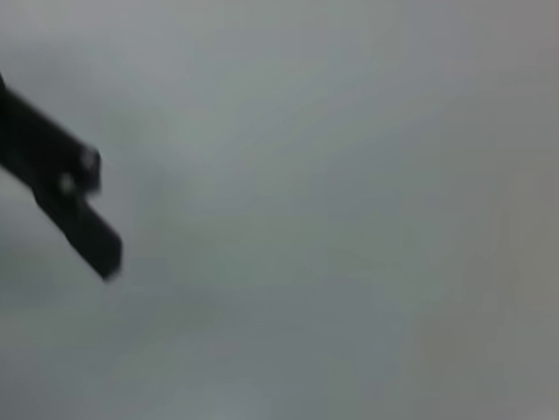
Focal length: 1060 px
- Between pixel 431,366 and pixel 247,163, what's the distance?
a. 60 mm b. 102 mm
- b
- Depth estimate for pixel 431,366, please.
a. 172 mm b. 361 mm
- b
- Depth reading at pixel 247,163?
a. 605 mm b. 264 mm c. 175 mm d. 400 mm
- d
- So how far away from us is pixel 34,375 in this picture?
a. 126 mm b. 214 mm c. 615 mm d. 363 mm
- d
